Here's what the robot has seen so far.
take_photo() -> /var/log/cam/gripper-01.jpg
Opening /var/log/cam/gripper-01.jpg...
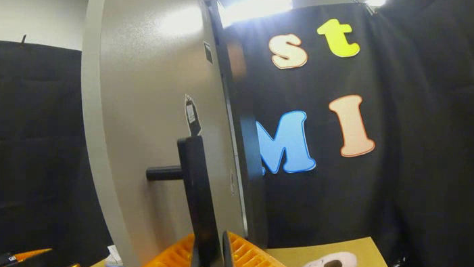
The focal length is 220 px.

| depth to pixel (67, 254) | 64.9 centimetres. |
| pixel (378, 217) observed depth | 75.2 centimetres. |
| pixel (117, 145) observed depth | 10.0 centimetres. |
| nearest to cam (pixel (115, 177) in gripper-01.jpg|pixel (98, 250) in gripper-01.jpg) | Pixel (115, 177) in gripper-01.jpg. |
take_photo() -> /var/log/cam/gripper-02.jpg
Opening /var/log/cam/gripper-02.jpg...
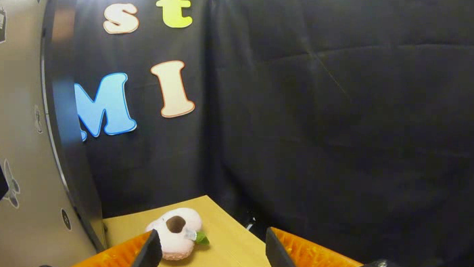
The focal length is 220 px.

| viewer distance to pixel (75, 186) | 29.9 centimetres. |
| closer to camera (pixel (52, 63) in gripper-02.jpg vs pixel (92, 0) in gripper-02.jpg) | Pixel (52, 63) in gripper-02.jpg. |
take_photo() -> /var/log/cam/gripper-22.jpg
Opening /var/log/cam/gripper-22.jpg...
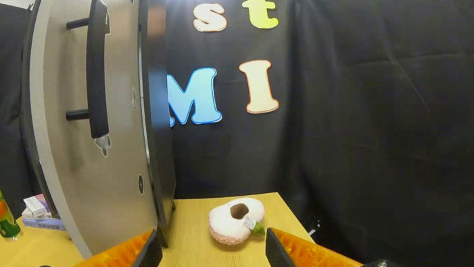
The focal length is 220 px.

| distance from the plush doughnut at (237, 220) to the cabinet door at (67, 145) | 58.6 centimetres. |
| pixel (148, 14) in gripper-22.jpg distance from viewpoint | 37.3 centimetres. |
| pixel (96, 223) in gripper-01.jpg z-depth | 84.8 centimetres. |
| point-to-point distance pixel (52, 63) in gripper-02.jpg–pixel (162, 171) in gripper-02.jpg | 71.4 centimetres. |
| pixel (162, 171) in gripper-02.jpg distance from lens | 88.3 centimetres. |
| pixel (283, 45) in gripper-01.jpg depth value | 98.6 centimetres. |
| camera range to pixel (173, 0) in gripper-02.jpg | 92.4 centimetres. |
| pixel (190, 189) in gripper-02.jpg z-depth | 94.9 centimetres. |
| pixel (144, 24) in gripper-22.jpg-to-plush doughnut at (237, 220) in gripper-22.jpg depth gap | 24.8 centimetres. |
